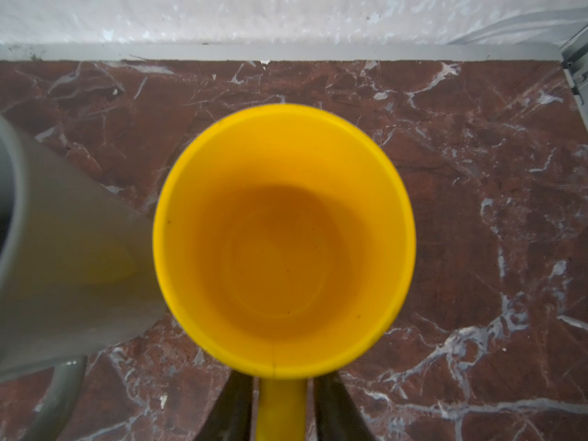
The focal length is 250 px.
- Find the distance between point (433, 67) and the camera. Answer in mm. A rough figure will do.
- ~229 mm
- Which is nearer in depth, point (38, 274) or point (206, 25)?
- Point (38, 274)
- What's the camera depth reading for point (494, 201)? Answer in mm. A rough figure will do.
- ~200 mm
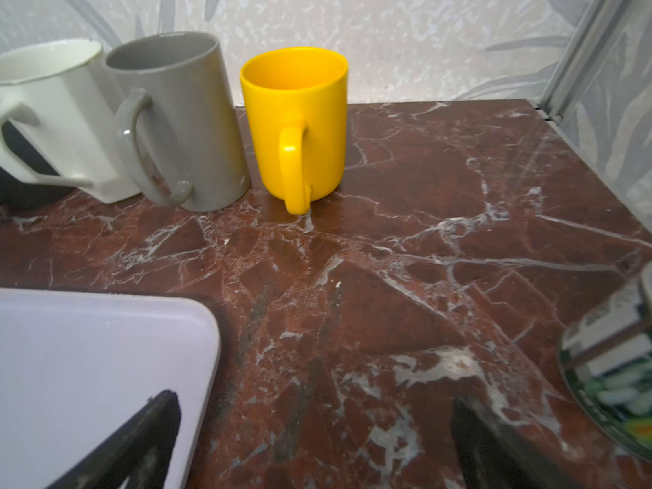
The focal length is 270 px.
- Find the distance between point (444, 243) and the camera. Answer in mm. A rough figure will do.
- ~227 mm
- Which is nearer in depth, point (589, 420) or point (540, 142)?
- Point (589, 420)
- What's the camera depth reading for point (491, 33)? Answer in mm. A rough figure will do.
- ~366 mm
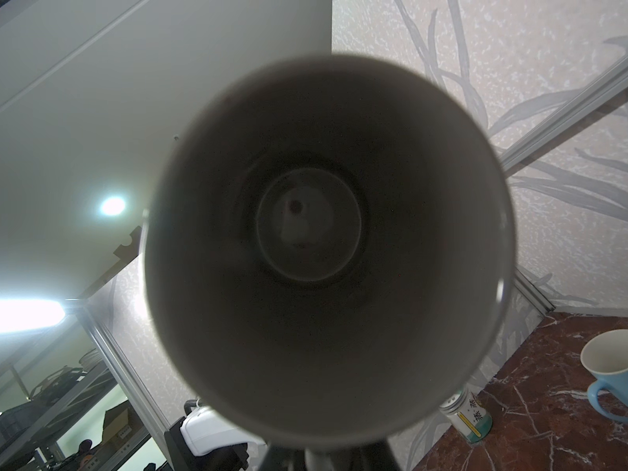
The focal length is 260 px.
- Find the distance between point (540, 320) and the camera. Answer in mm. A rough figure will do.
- ~750 mm
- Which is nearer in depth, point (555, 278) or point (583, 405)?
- Point (583, 405)
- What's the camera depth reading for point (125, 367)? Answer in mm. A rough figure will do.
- ~781 mm
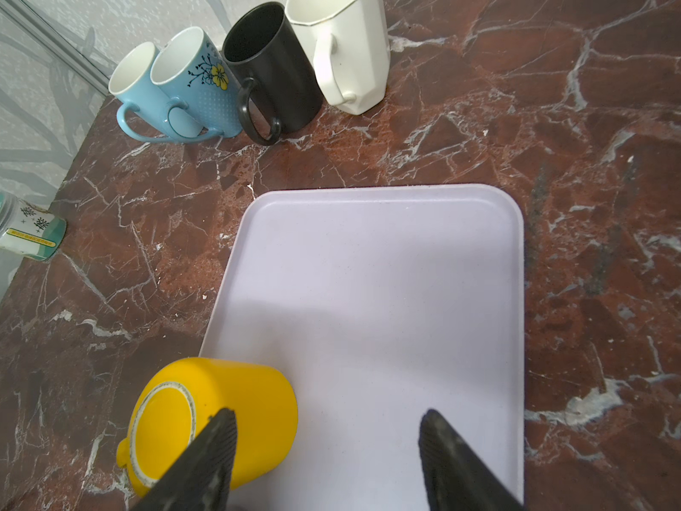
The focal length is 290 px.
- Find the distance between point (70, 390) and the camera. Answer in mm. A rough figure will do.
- ~344 mm
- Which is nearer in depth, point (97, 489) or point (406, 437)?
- Point (406, 437)
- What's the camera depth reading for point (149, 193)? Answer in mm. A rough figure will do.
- ~432 mm
